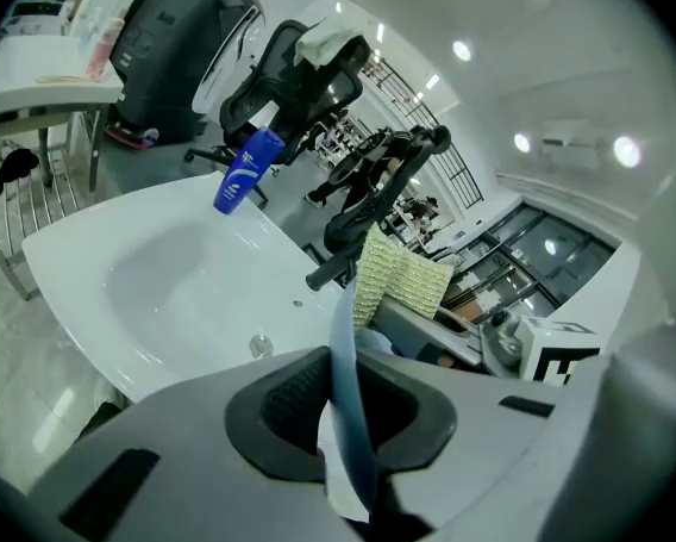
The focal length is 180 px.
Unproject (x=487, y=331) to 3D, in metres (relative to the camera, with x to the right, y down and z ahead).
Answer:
(0.138, 0.057, 0.136)

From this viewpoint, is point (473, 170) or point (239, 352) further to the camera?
point (473, 170)

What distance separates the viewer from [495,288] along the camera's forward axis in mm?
3501

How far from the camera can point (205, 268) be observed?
24.2 centimetres

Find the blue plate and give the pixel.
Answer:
(344, 353)

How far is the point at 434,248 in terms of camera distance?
203.38 inches

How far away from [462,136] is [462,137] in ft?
0.127

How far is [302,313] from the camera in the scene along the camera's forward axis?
1.174 feet

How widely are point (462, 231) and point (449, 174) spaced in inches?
72.10

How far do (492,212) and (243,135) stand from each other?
259.97 inches

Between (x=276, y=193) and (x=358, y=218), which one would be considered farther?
(x=276, y=193)

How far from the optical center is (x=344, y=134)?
14.794 feet

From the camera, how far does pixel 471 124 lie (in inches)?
146.73

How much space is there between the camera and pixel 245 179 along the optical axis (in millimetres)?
270

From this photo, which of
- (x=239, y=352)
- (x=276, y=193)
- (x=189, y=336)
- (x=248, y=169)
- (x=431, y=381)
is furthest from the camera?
(x=276, y=193)

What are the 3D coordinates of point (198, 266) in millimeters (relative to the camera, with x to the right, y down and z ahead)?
(-214, -5, 233)

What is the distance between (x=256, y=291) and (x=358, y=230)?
606 mm

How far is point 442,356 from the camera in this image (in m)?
0.114
